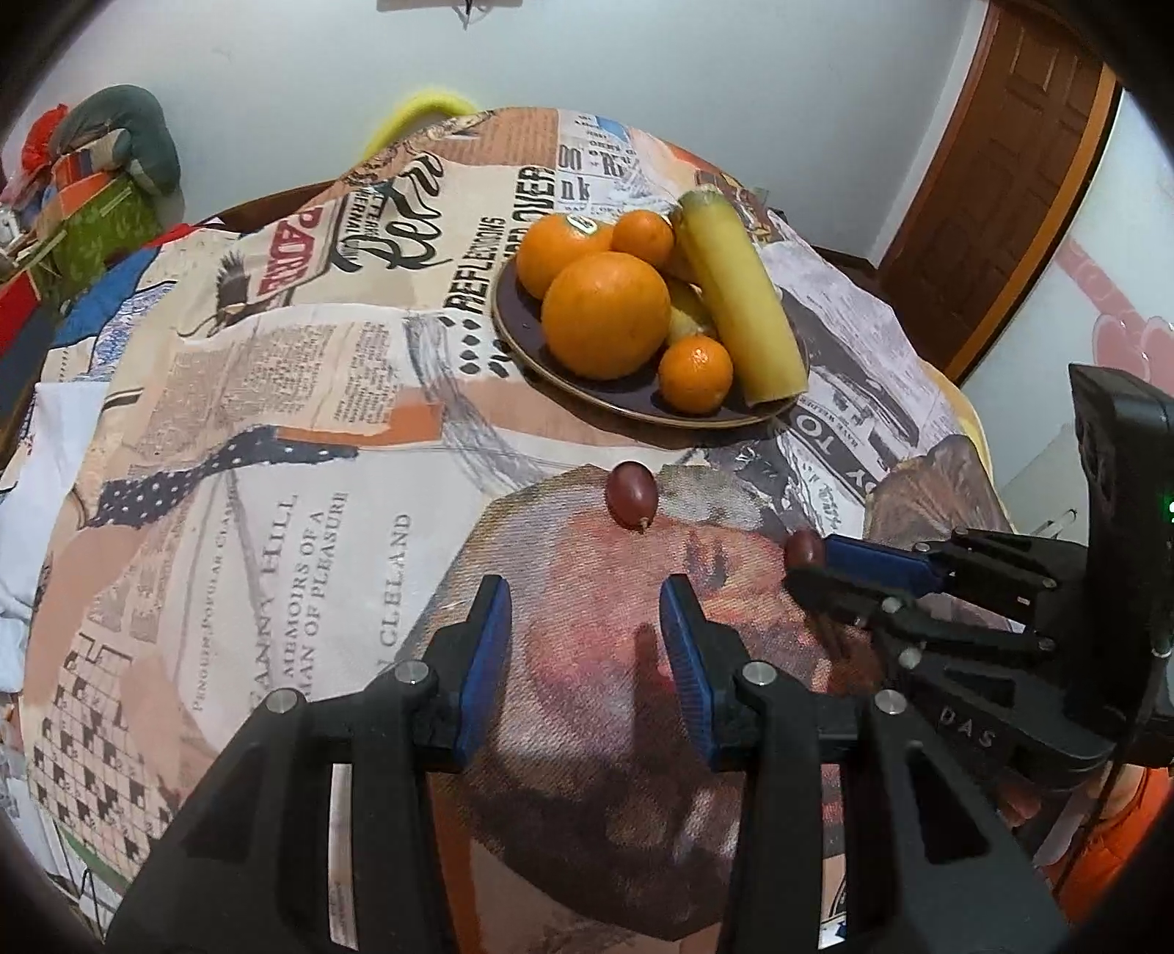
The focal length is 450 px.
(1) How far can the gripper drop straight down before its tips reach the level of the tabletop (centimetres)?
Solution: 2.1 centimetres
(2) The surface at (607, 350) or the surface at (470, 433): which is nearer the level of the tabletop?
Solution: the surface at (470, 433)
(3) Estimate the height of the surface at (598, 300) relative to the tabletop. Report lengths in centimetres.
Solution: 4.6 centimetres
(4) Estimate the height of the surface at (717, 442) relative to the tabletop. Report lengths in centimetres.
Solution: 0.0 centimetres
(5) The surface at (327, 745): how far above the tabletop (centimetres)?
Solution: 5.7 centimetres
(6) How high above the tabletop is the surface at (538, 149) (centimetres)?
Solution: 2.3 centimetres
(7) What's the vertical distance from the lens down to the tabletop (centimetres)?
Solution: 14.3 centimetres
